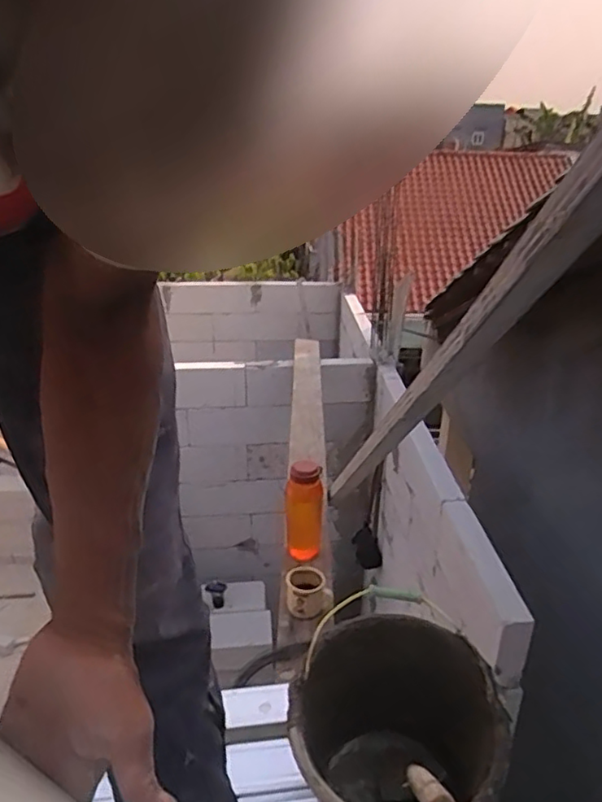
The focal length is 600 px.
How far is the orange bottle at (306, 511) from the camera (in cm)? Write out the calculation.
Opposite edges: (305, 460), (300, 563)
Physical size ≈ 22.7 cm
Apparent size = sqrt((305 - 300)^2 + (563 - 460)^2) = 103 px
Depth = focal length * physical size / apparent size = 600 * 22.7 / 103 = 132.2 cm
